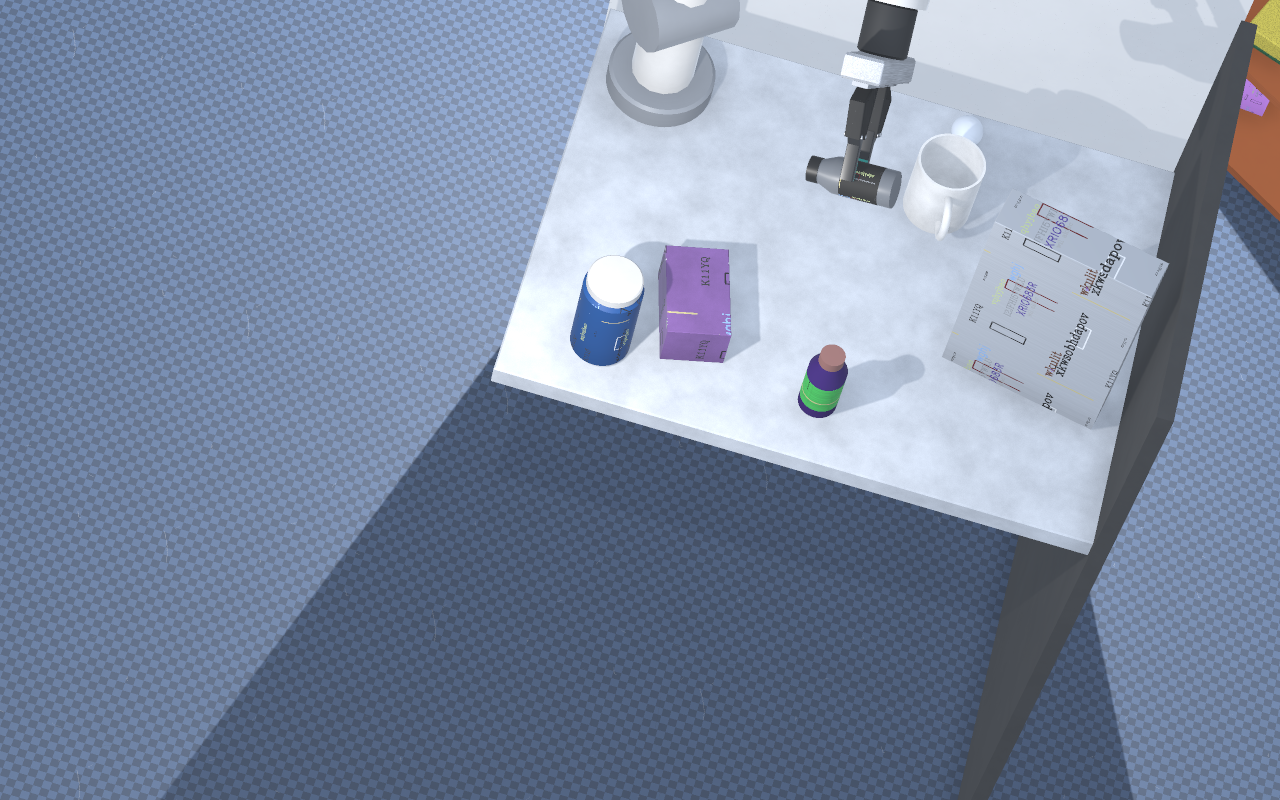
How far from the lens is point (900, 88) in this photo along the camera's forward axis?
5.323 metres

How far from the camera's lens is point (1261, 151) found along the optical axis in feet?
20.419

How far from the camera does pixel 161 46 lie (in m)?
6.050

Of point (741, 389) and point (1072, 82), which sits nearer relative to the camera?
point (741, 389)

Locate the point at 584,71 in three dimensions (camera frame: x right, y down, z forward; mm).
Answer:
(-82, -488, 6137)

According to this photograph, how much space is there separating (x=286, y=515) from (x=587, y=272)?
1.020 meters

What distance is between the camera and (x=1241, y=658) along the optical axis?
18.939ft

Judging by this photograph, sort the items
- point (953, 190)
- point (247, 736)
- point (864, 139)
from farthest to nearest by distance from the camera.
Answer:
1. point (247, 736)
2. point (953, 190)
3. point (864, 139)

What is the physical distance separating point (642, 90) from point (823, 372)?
0.470m

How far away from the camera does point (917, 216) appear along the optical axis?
16.510 ft

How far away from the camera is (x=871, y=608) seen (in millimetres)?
5728

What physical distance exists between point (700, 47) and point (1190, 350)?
4.267ft

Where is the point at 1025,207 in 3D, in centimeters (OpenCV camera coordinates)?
(44.1, -22.0, 472.2)

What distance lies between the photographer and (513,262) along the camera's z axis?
19.494 ft

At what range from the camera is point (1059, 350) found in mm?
4836

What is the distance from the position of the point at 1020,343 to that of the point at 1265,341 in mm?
1289
